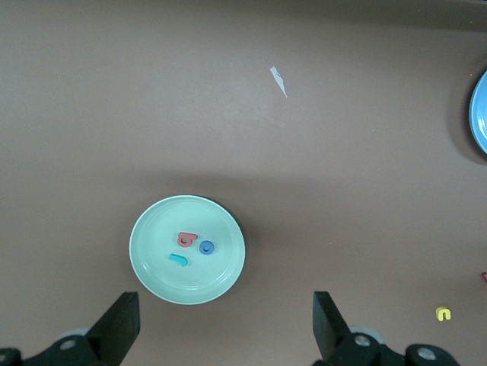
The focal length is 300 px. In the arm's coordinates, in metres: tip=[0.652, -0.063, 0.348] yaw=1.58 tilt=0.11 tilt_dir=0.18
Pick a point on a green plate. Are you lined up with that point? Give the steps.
Green plate: pixel (196, 282)
Spot straight below the gripper: (236, 182)
Gap right in the picture ≈ -0.076 m
Gap up in the picture ≈ -0.180 m
Picture right, in the arm's axes = (cos(yaw), sin(yaw)) = (cos(1.58), sin(1.58)) = (-0.009, 1.000)
Picture up, in the arm's axes = (-sin(yaw), cos(yaw)) = (-1.000, -0.009)
Move = gap right × picture right + gap up × picture up = -0.076 × (-0.009, 1.000) + (-0.180) × (-1.000, -0.009) = (0.181, -0.074) m
Target = tip + move = (0.652, -0.063) + (0.181, -0.074) = (0.833, -0.137) m
Length of the move = √(0.181² + (-0.074)²) = 0.196 m
Lined up (within 0.02 m)? 0.196 ≥ 0.02, so no
